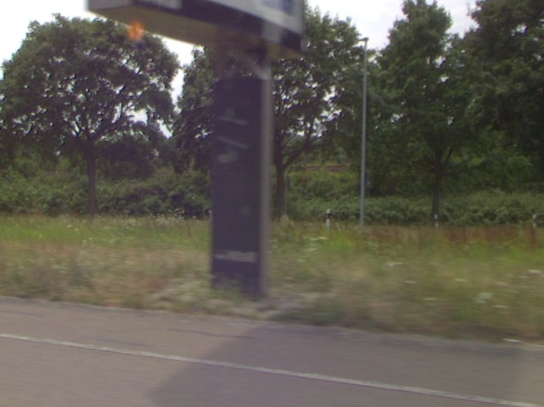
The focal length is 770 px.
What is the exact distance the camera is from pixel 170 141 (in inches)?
1679

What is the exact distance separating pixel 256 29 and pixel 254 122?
1.09 m

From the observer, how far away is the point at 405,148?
4935 centimetres

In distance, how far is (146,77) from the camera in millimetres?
43169

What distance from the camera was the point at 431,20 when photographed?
2000 inches

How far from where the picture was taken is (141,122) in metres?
42.3

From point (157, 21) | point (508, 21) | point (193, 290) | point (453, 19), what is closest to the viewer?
point (157, 21)

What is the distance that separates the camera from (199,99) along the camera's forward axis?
43.3 m

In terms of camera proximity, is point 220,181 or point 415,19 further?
point 415,19

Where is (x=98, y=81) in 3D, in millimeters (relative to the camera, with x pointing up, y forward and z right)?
(6150, 39533, -9110)

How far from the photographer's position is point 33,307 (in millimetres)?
7681

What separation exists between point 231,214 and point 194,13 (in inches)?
94.5

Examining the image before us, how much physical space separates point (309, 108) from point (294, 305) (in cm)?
3367

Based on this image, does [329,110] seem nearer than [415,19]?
Yes

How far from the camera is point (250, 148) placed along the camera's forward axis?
8212 millimetres

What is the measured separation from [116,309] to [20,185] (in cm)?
6447

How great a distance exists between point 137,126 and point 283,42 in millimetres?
34541

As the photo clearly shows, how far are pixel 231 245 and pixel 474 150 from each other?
4833cm

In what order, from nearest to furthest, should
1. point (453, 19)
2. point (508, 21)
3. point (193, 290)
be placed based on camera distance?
1. point (193, 290)
2. point (508, 21)
3. point (453, 19)

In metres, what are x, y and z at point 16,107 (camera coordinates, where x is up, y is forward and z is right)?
(4.51, 36.41, -12.49)

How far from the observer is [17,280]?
881 cm

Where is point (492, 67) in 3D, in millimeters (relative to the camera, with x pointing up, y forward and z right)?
(5247, 32204, 8621)

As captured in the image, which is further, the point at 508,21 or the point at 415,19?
the point at 415,19
